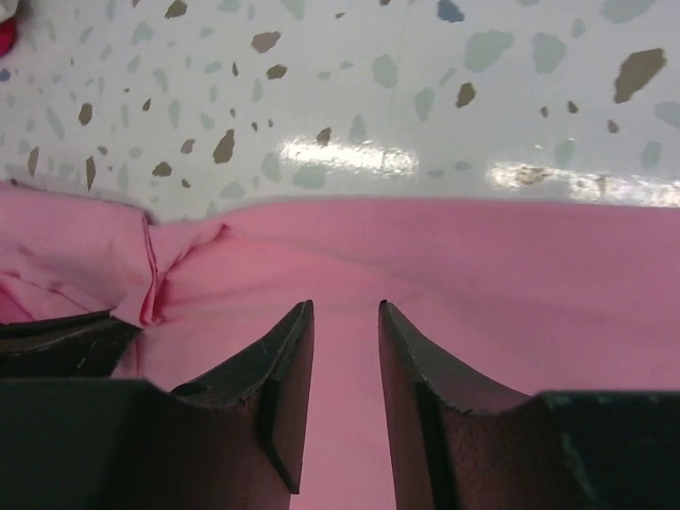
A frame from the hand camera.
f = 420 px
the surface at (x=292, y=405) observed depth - 4 inches
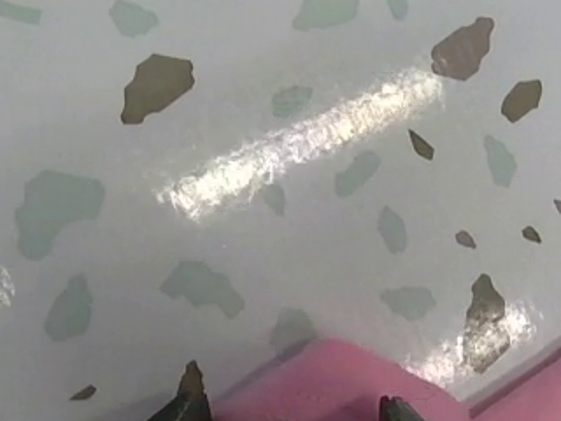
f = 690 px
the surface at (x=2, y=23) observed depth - 6 inches
